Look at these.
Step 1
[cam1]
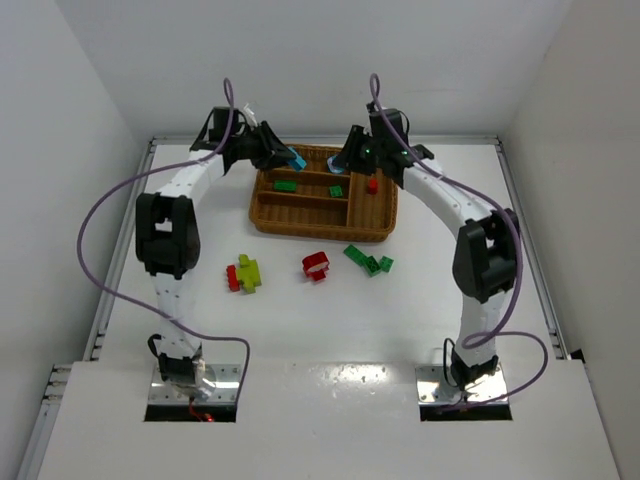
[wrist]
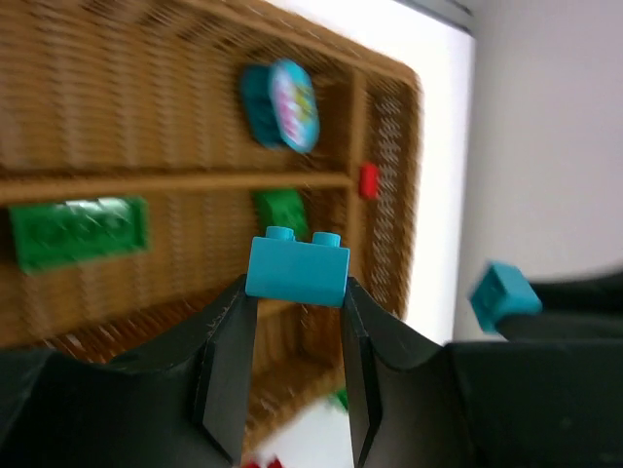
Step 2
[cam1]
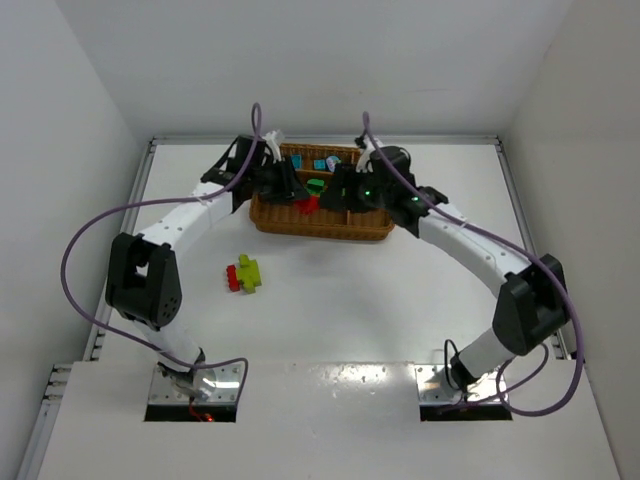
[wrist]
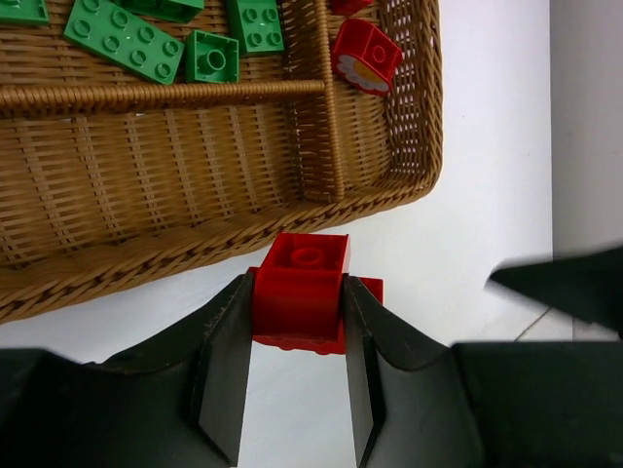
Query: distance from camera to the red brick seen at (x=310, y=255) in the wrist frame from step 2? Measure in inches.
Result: 6.3 inches
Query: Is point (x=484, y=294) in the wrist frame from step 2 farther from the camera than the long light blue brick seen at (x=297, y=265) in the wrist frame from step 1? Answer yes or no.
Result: yes
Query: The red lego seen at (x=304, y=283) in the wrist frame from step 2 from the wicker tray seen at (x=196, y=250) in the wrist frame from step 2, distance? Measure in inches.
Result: 4.8 inches
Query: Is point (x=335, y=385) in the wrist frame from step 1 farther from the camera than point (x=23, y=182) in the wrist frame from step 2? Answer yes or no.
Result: yes
